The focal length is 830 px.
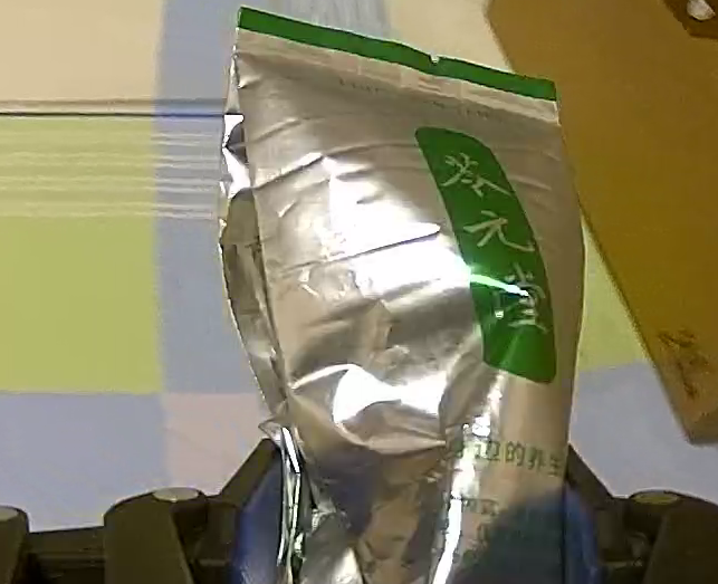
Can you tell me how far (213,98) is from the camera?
443 mm

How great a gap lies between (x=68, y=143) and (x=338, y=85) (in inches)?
11.19

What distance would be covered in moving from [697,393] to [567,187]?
0.222 metres

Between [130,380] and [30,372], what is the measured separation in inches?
1.64

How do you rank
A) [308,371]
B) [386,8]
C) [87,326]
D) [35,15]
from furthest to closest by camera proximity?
[386,8] > [35,15] > [87,326] > [308,371]

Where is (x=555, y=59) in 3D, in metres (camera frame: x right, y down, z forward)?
(0.111, -0.132, 0.453)

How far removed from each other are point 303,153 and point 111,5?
0.387 metres

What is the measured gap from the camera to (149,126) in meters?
0.422

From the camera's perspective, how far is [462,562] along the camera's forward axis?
4.73 inches

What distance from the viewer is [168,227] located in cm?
38.3

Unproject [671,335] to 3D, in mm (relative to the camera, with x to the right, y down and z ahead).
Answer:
(143, 21, 365)

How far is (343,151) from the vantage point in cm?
15.0

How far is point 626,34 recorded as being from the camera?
376mm

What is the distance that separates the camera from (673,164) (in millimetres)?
351

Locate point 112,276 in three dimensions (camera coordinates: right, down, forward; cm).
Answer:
(-10.9, -0.6, 35.9)

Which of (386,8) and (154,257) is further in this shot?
(386,8)

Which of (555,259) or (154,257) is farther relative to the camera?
(154,257)

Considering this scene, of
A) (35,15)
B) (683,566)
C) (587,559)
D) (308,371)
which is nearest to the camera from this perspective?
(683,566)

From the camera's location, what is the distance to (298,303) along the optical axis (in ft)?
0.457

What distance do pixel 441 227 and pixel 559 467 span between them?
0.149 ft

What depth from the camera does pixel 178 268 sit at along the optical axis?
369 millimetres

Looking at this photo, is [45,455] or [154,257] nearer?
[45,455]

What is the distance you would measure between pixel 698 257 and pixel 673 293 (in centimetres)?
2.5
